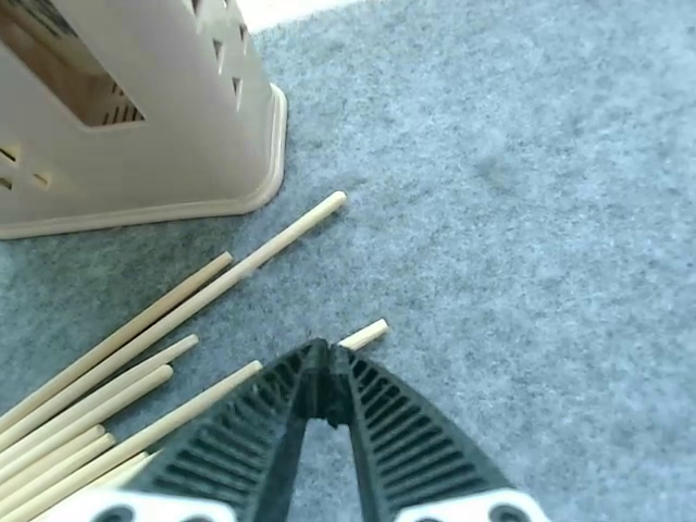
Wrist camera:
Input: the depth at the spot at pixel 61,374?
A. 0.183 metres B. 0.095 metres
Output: A. 0.183 metres
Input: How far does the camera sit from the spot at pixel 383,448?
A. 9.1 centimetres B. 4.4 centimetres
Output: A. 9.1 centimetres
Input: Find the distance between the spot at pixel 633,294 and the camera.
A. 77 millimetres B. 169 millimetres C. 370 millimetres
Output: B. 169 millimetres
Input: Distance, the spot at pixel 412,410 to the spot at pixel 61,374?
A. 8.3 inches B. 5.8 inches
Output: B. 5.8 inches
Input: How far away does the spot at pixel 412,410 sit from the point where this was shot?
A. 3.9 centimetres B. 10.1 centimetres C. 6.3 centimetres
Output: B. 10.1 centimetres
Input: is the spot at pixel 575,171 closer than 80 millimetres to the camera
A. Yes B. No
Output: B. No
